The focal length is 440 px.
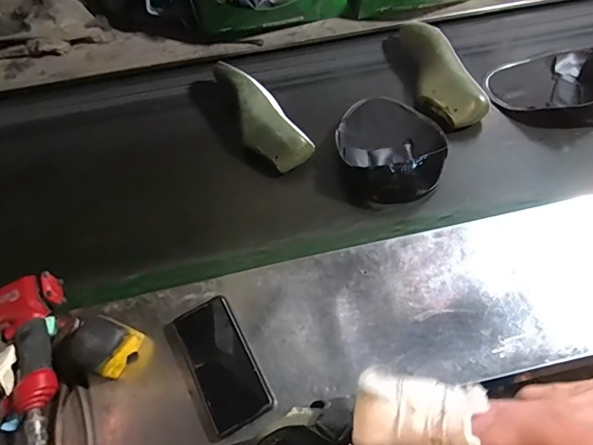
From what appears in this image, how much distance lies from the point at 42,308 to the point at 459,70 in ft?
2.465

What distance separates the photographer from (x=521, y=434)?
17.6 cm

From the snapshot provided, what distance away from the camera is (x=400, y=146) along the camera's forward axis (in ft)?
2.545

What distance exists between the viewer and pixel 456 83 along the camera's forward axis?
75.1 centimetres

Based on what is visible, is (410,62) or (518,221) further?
(410,62)

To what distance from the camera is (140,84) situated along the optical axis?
89.3 centimetres

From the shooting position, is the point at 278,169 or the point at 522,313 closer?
the point at 522,313

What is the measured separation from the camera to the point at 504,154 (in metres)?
0.749

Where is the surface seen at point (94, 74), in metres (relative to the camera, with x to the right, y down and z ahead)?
(-0.392, -0.292, 0.911)

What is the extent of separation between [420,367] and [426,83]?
1.628 ft

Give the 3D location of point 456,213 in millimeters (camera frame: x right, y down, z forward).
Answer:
(269, -15, 700)

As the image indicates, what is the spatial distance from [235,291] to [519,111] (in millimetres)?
599

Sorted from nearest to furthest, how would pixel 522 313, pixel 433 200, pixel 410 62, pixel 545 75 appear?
pixel 522 313 < pixel 433 200 < pixel 545 75 < pixel 410 62

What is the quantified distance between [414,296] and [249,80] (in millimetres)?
465

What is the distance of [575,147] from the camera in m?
0.739

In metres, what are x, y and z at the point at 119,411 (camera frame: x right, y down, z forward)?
(-0.219, 0.239, 0.580)

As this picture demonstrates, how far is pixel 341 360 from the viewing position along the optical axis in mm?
583

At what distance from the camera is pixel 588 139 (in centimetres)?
73.6

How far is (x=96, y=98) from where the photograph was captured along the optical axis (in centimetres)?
89.5

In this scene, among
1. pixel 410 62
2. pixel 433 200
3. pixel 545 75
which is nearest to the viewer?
pixel 433 200

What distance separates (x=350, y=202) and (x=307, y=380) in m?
0.310

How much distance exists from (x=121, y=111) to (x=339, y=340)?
61.1 cm

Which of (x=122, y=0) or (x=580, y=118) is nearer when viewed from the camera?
(x=580, y=118)
